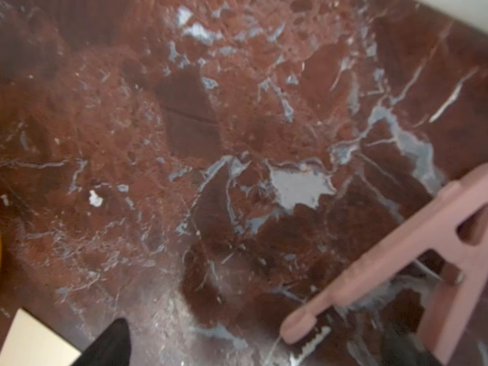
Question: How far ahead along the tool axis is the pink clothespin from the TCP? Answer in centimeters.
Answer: 1.3 cm.

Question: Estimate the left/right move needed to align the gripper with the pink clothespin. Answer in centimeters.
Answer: Roughly 6.5 cm right for the pink clothespin.

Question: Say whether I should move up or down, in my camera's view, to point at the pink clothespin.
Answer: Should be up.

